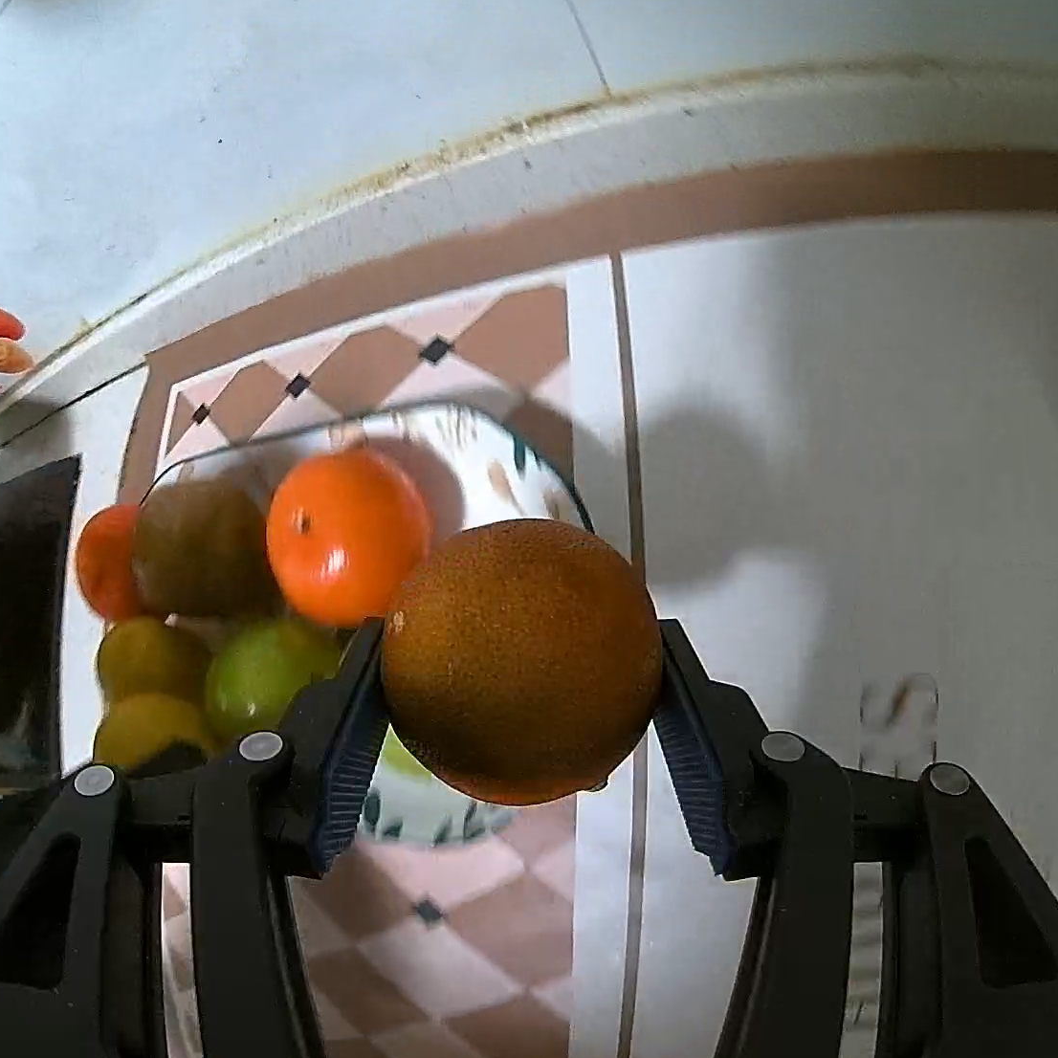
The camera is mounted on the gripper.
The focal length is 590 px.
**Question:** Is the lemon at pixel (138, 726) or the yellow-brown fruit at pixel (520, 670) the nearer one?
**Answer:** It's the yellow-brown fruit.

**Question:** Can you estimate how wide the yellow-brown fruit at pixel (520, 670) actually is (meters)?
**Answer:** Looks like 0.049 m.

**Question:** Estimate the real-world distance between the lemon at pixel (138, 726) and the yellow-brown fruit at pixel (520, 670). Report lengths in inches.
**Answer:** It comes to 6.7 in.

